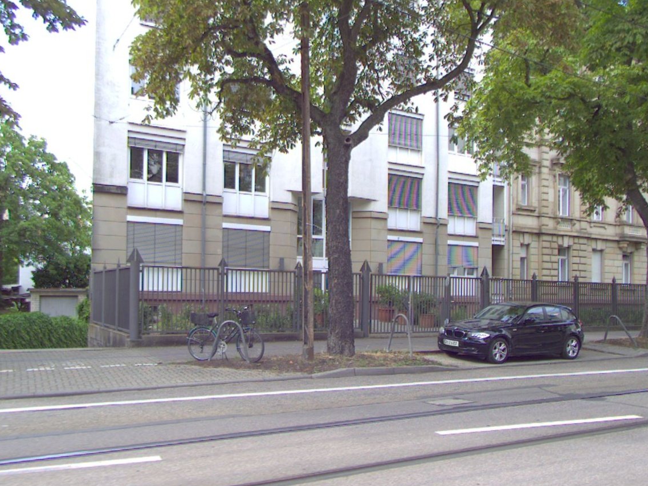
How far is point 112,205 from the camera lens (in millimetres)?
19400

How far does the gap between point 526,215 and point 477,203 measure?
3.89 meters

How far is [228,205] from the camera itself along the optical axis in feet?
72.9

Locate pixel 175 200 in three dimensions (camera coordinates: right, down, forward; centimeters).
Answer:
(-567, -155, 2094)

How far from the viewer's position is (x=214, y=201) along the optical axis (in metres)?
21.7

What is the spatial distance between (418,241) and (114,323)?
16165mm

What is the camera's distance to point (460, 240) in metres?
29.1

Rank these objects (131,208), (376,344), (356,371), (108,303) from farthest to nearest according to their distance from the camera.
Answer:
(131,208) → (108,303) → (376,344) → (356,371)

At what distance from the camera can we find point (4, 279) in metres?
43.0

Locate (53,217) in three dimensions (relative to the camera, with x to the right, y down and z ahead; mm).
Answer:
(-16807, -1599, 33352)

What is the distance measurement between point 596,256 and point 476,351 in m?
25.1

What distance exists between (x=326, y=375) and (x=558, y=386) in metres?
3.82

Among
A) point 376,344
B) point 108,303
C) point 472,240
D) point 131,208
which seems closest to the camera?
point 376,344

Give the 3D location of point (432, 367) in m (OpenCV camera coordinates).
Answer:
(2.21, 2.48, 11.85)

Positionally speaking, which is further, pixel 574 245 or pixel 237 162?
pixel 574 245

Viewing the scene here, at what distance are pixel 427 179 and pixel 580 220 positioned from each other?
1166 cm

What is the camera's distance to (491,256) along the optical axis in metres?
31.2

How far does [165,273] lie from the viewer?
807 inches

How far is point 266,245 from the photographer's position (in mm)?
22875

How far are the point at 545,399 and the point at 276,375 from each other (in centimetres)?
435

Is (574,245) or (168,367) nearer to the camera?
(168,367)

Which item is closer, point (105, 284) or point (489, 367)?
point (489, 367)

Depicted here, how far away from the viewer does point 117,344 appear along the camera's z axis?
43.1 feet
